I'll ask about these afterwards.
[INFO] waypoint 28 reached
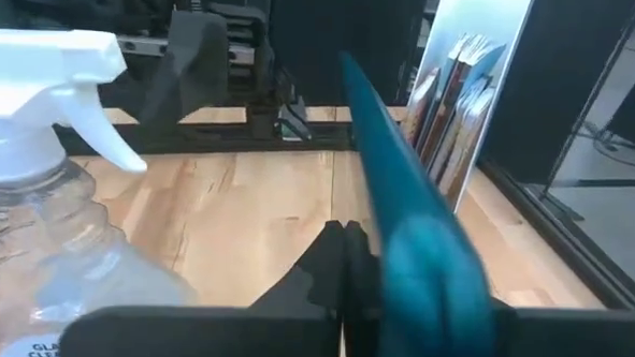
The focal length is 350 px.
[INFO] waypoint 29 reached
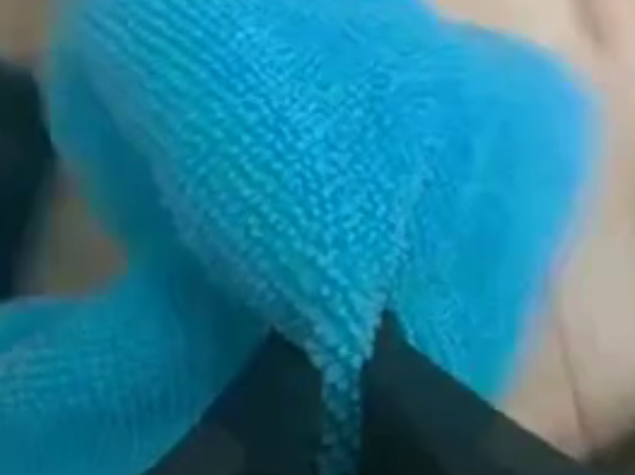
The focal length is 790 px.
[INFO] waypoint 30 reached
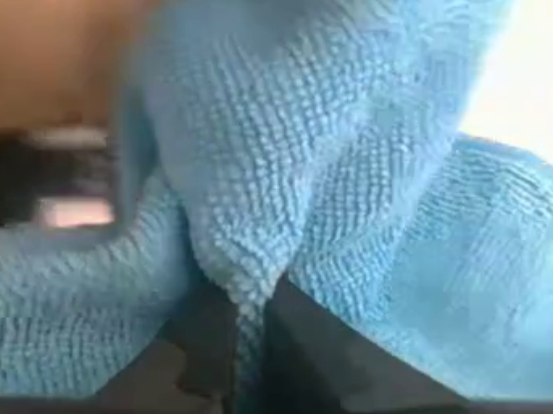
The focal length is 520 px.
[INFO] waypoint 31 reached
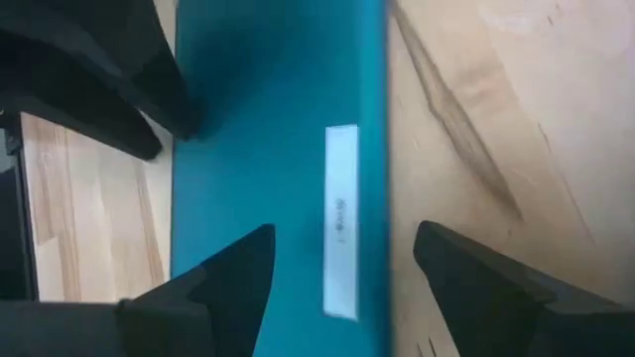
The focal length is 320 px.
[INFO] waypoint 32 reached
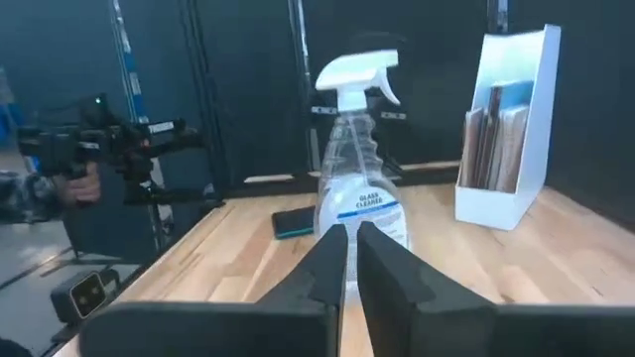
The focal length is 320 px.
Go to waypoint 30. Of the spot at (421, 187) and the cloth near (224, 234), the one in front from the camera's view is the cloth near (224, 234).
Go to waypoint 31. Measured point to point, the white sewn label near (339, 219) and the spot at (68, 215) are 19.4cm apart.
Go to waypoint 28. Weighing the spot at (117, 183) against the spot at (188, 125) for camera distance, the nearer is the spot at (117, 183).
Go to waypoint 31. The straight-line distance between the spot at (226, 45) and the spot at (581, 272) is 15.2cm.
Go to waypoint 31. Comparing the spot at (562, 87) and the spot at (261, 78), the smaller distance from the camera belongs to the spot at (562, 87).
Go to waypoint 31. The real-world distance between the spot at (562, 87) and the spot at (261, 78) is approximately 10.4cm.
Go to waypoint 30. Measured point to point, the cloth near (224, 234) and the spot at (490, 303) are 6.4cm apart.
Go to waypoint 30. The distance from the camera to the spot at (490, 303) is 12.3cm.
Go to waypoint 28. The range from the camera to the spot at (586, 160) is 224.2cm.
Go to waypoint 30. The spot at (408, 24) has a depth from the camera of 11.3cm.
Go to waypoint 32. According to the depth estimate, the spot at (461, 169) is 53.0cm from the camera.
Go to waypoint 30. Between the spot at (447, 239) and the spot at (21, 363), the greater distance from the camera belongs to the spot at (447, 239).
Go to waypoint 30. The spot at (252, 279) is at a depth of 9.2cm.
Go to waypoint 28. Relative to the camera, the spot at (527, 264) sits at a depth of 41.4cm.
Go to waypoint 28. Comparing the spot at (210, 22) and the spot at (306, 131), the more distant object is the spot at (306, 131).
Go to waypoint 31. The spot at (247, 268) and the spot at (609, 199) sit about 9.3cm from each other.
